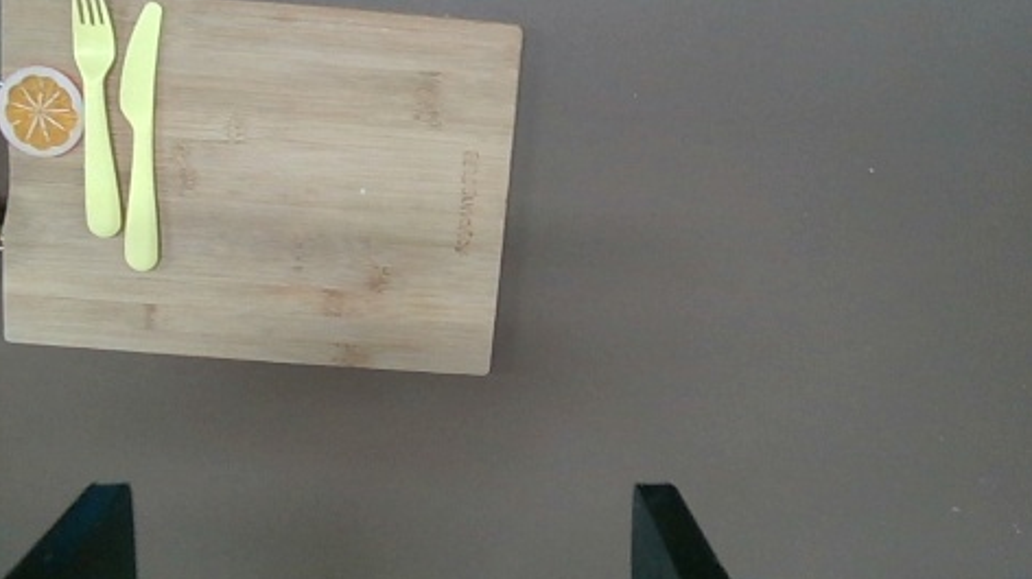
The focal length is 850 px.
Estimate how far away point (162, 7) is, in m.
0.532
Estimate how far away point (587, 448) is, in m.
0.604
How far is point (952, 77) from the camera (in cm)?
57.0
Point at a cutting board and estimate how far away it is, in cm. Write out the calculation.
Location: (259, 184)
Opposite edges: (8, 162), (505, 200)
Size in pixels = √((505 - 8)² + (200 - 162)²) = 498 px
Physical size ≈ 32.4 cm
Distance = focal length · physical size / size in pixels = 850 · 32.4 / 498 = 55.3 cm
